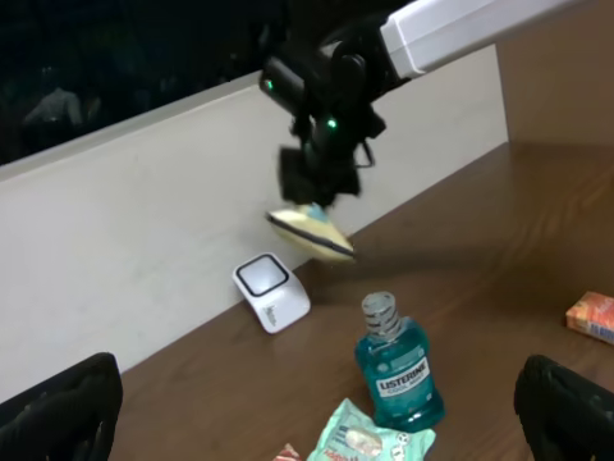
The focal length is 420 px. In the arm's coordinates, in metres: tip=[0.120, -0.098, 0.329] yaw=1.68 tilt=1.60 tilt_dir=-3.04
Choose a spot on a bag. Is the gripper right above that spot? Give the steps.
Bag: at (312, 233)
Going straight down, the gripper lands: below the picture
Offset right in the picture ≈ -0.044 m
Offset up in the picture ≈ 0.393 m
Picture right, in the arm's axes = (cos(yaw), sin(yaw)) = (cos(1.68), sin(1.68)) = (-0.109, 0.994)
Picture up, in the arm's axes = (-sin(yaw), cos(yaw)) = (-0.994, -0.109)
Move = offset right × picture right + offset up × picture up = -0.044 × (-0.109, 0.994) + 0.393 × (-0.994, -0.109) = (-0.386, -0.087) m
Goal = tip + move = (0.120, -0.098) + (-0.386, -0.087) = (-0.266, -0.185) m
Length of the move = √((-0.386)² + (-0.087)²) = 0.396 m
Lined up (within 0.02 m)? 0.396 ≥ 0.02, so no
